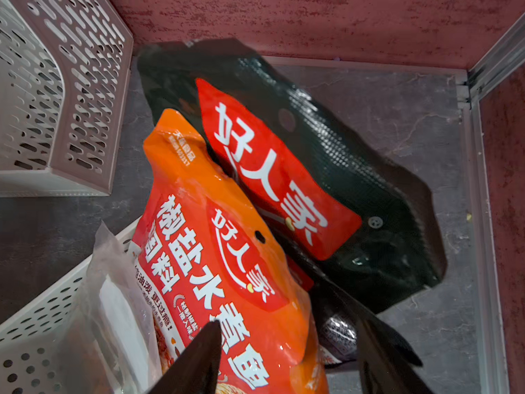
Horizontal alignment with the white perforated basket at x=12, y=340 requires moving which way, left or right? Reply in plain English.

Pretty sure it's left.

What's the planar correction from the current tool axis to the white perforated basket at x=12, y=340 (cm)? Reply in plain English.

The alignment correction needed for the white perforated basket at x=12, y=340 in the end effector's frame is 29.4cm left and 14.7cm down.

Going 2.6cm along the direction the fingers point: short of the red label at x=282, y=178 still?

yes

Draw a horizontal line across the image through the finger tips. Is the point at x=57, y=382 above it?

No.

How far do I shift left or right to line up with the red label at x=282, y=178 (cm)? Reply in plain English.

That's 0.2cm left.

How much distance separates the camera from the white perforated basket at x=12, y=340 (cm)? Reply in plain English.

It's roughly 24.8cm from the lens.

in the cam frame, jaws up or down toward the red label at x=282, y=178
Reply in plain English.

Head up to aim at the red label at x=282, y=178.

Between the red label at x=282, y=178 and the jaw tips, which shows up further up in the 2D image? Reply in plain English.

The red label at x=282, y=178 is further up in the 2D image.

